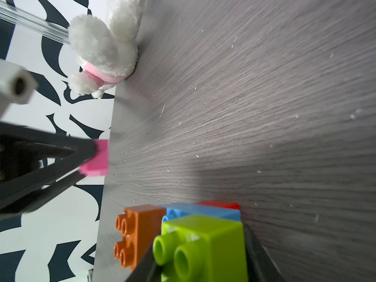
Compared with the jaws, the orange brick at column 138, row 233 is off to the left.
